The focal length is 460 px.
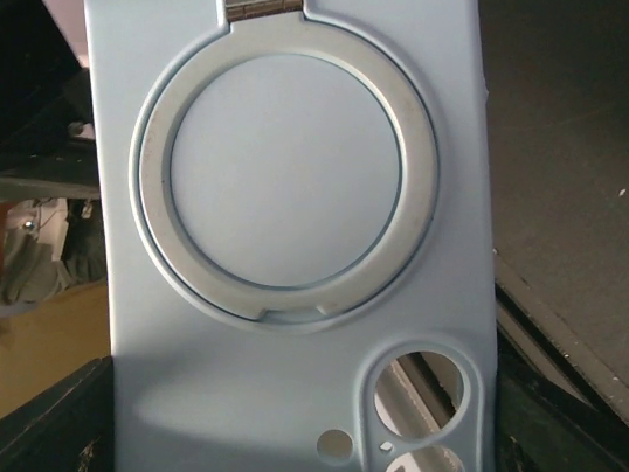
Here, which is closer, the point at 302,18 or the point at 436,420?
the point at 302,18

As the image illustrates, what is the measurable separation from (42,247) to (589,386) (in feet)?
4.714

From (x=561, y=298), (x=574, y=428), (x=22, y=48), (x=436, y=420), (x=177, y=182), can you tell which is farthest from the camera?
(x=436, y=420)

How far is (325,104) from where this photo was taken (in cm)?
8.5

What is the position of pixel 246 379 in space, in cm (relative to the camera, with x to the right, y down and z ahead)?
(-1.3, 2.6, 8.4)

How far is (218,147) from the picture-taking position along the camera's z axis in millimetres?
86

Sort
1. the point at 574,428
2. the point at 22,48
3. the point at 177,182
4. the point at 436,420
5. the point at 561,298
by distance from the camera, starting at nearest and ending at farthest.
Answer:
1. the point at 574,428
2. the point at 177,182
3. the point at 22,48
4. the point at 561,298
5. the point at 436,420

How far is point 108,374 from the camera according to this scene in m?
0.085

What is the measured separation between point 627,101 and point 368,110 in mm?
197

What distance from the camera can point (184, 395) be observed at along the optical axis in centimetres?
8.4

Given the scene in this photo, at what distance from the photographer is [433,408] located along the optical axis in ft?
0.966

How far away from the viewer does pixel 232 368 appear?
8.4cm

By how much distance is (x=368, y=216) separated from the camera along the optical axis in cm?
8.5

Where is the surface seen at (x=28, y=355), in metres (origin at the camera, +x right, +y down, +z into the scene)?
(-1.461, 0.614, 2.262)

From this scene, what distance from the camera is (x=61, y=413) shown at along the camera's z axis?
0.223ft

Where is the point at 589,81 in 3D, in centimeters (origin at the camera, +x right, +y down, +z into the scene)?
(13.8, -7.8, 23.3)

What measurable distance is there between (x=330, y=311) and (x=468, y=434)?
3.4 centimetres

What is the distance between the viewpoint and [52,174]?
14.2 centimetres

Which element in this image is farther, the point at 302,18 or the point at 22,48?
the point at 22,48

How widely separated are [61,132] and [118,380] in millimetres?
115

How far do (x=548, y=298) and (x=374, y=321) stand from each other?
19.5cm
